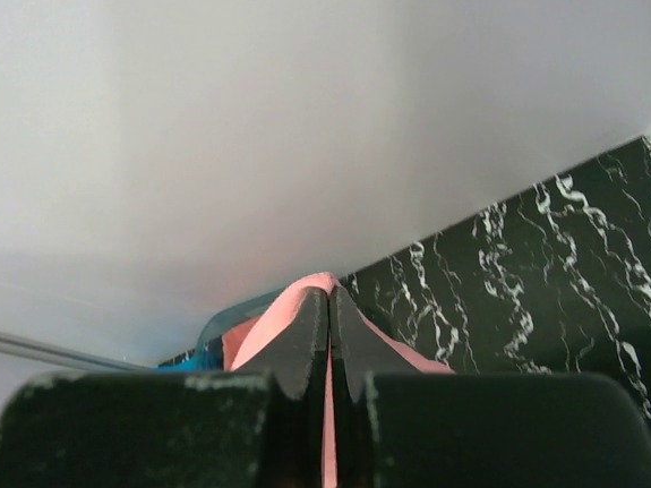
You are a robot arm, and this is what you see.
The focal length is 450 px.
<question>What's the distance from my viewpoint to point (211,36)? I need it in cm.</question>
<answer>Close to 44.5 cm.</answer>
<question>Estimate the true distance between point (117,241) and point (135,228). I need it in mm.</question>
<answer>Best guess: 46 mm.</answer>
